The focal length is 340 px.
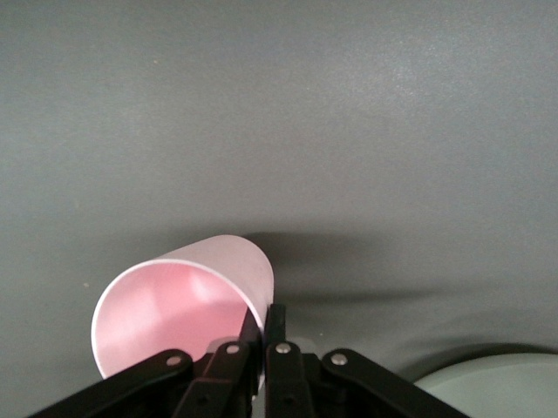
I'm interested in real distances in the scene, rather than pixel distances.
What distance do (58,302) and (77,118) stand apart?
0.456 feet

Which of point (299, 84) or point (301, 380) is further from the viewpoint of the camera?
point (299, 84)

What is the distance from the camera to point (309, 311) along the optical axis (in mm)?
230

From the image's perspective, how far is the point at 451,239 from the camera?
210 millimetres

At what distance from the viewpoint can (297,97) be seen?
0.685 ft

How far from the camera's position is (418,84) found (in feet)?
0.65

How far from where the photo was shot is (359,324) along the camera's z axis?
0.23m

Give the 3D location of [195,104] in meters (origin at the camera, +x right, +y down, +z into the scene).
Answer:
(-0.055, -0.068, 0.217)

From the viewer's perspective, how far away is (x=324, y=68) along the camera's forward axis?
0.20 meters

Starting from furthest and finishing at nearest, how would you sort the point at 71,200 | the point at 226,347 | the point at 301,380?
the point at 71,200 → the point at 226,347 → the point at 301,380

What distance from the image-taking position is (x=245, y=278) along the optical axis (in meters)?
0.14

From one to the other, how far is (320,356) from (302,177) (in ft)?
0.41

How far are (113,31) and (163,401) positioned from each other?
0.722 feet

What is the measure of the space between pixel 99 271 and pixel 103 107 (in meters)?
0.12

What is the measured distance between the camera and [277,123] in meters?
0.21

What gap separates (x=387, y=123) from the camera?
0.20 m

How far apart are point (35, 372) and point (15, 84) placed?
22.1cm

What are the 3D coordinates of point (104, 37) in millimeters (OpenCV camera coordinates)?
(-116, -113, 218)

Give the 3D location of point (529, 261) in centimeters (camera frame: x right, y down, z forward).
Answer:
(15.4, 3.2, 20.6)

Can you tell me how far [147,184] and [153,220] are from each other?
0.03 metres

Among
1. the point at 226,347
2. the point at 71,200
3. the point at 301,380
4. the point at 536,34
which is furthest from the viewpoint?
the point at 71,200

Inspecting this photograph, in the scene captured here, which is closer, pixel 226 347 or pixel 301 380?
pixel 301 380

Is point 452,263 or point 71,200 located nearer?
point 452,263
